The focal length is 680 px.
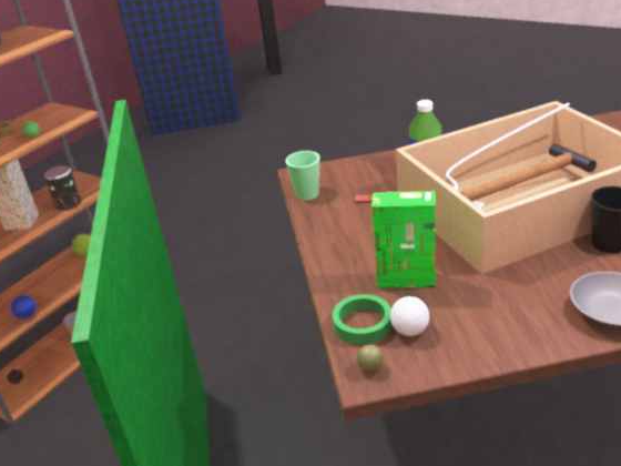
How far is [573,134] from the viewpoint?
144.6cm

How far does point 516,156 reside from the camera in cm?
150.0

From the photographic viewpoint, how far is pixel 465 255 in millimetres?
1237

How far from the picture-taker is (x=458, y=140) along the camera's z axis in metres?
1.41

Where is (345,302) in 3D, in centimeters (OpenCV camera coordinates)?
(5.9, 11.6, 114.0)

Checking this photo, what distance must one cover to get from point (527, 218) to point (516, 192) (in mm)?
243

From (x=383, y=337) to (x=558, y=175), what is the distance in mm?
616

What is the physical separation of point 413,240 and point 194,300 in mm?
1332

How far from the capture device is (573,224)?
48.69 inches

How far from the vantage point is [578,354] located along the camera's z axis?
3.335ft

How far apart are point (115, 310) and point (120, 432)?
0.18 meters

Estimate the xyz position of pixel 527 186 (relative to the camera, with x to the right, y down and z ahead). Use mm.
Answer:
(455, -96, 1422)

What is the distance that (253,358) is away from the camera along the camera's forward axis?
205.4cm

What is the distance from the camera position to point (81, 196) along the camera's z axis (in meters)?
2.03
